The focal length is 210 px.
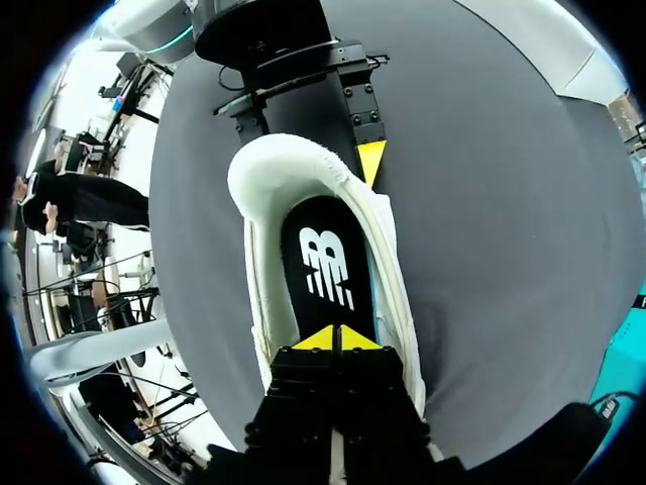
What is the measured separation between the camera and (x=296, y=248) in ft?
0.387

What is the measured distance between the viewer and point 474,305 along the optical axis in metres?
0.151

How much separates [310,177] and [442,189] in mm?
123

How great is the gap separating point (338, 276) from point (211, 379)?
27.1 centimetres

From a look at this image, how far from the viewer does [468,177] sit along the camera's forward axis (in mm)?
152

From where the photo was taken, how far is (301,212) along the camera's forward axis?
114mm

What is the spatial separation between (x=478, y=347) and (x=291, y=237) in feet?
0.609

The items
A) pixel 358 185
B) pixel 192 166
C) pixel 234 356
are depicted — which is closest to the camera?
pixel 358 185

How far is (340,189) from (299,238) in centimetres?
4.3

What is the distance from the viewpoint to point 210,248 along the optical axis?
0.702ft

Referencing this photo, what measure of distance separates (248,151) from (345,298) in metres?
0.088

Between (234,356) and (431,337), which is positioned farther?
(234,356)

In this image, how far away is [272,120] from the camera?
0.197m

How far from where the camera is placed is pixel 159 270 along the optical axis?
24.5cm

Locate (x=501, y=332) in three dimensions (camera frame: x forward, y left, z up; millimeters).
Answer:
(143, -152, -78)

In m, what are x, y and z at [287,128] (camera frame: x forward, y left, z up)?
(0.192, 0.053, 0.125)

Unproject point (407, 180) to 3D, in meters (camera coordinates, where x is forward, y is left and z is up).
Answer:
(0.165, -0.058, 0.057)

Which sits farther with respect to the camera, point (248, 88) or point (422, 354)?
point (422, 354)

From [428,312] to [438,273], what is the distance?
3.4 centimetres

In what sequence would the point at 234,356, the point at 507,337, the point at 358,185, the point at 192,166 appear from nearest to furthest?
the point at 358,185 < the point at 507,337 < the point at 234,356 < the point at 192,166

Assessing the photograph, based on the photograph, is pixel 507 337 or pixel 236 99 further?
pixel 507 337

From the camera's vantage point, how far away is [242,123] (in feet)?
0.418

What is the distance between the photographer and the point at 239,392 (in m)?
0.208
